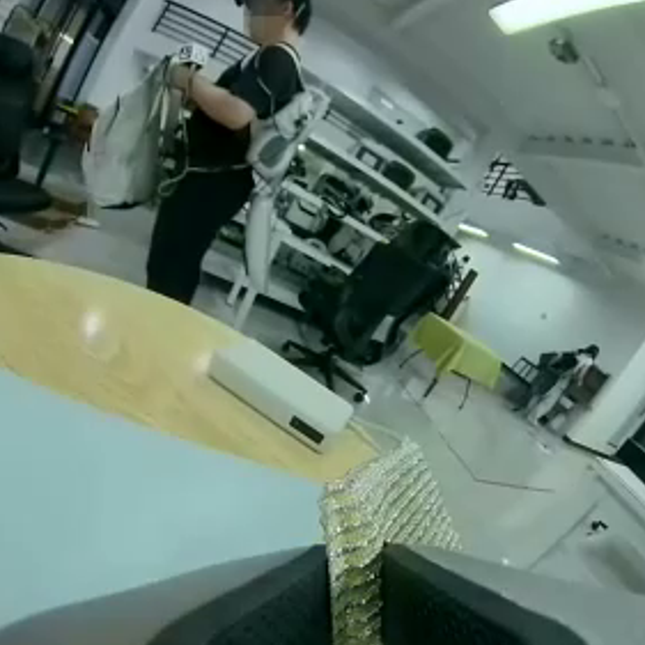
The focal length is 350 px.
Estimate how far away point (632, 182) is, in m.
2.64
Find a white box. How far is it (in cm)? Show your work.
Position in the image: (285, 393)
Edges: (216, 349), (338, 430)
Span in the image = √((338 - 216)² + (430 - 349)²) = 146 px
Physical span ≈ 13.8 cm
Distance from the camera = focal length × physical span / span in the image = 350 × 13.8 / 146 = 33.1 cm
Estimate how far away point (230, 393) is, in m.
0.31
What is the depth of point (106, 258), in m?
2.08
